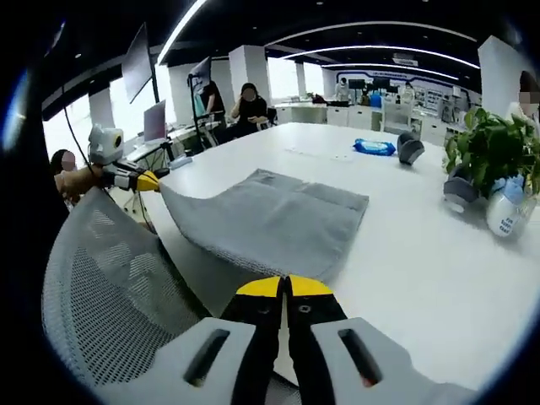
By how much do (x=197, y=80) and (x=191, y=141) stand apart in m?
1.005

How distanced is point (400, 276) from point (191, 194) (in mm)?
556

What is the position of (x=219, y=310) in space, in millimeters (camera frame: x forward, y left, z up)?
(202, 83, -158)

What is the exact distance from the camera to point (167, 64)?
9.944ft

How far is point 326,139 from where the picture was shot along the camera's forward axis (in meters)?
0.832

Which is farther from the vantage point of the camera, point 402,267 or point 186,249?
point 186,249

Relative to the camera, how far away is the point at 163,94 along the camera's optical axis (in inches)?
129.48

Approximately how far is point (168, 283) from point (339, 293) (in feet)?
0.830

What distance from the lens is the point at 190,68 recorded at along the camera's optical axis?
11.632 feet

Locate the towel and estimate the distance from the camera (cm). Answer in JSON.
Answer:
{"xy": [270, 219], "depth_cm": 33.4}

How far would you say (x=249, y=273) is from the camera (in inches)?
10.06

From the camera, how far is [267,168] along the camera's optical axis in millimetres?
591

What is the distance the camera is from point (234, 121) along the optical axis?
2.309m

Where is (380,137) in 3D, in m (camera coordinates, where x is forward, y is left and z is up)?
(0.835, -0.557, 0.324)

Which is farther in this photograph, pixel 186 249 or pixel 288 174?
pixel 288 174

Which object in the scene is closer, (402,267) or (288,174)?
(402,267)

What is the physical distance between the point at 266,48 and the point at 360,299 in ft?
19.951

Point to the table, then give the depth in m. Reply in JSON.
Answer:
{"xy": [422, 270], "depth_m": 0.200}

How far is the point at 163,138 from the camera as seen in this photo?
821 millimetres
